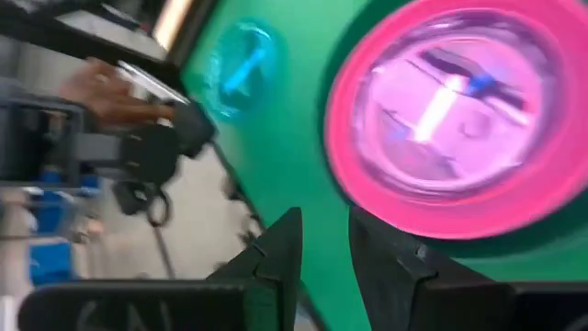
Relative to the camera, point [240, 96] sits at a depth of 17.4 inches.
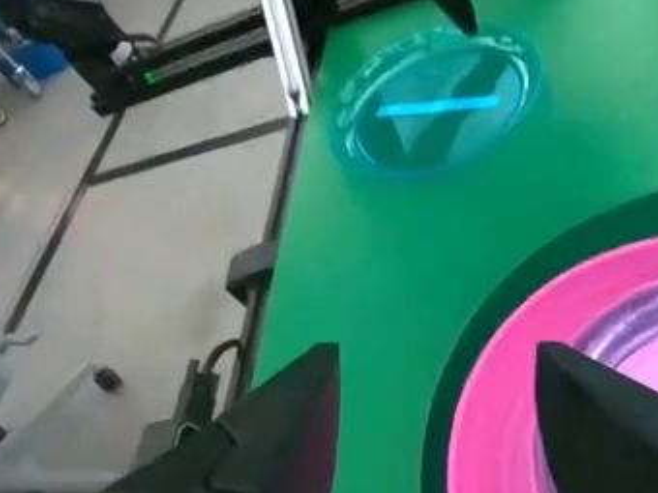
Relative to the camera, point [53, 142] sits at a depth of 111.0 inches.
